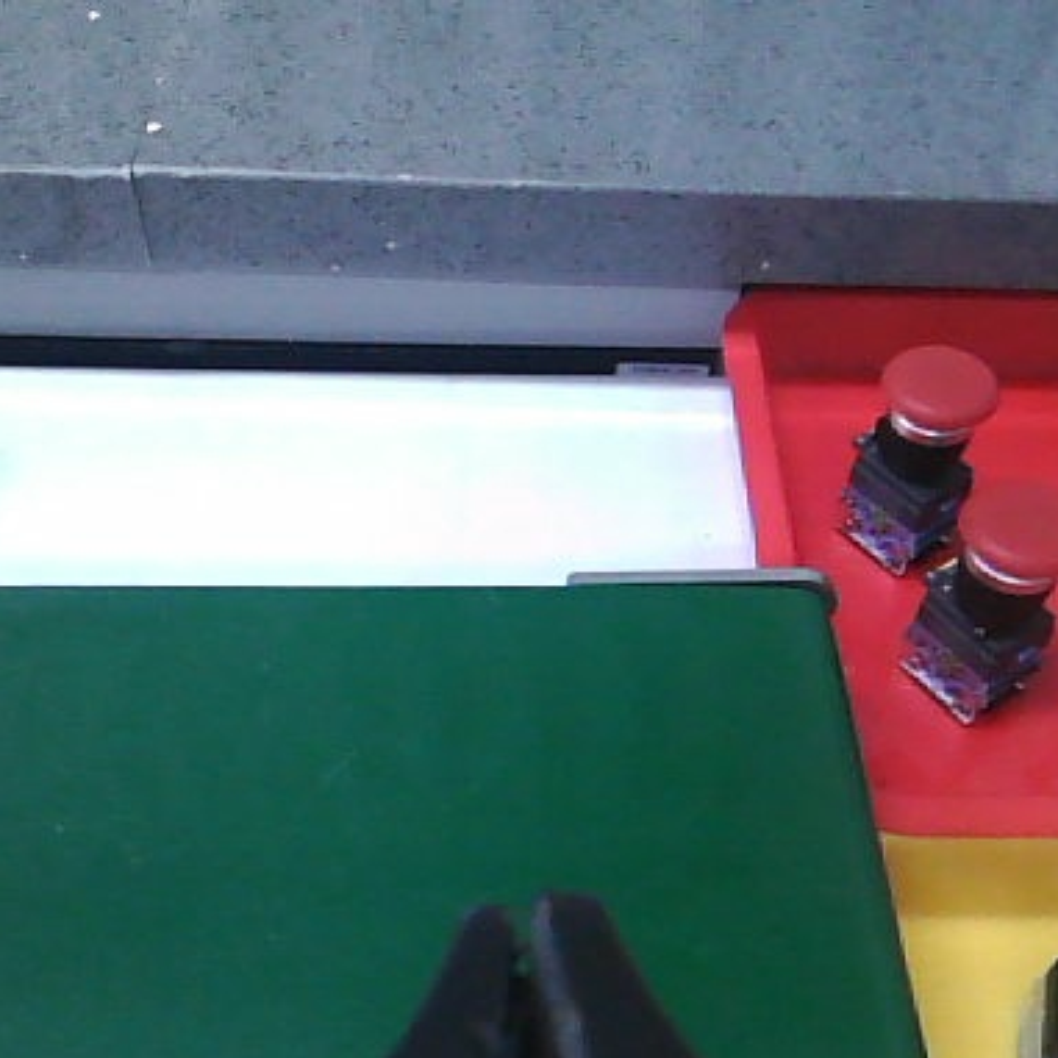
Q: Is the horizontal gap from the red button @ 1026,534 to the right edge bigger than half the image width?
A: no
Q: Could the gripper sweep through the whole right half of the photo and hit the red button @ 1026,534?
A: yes
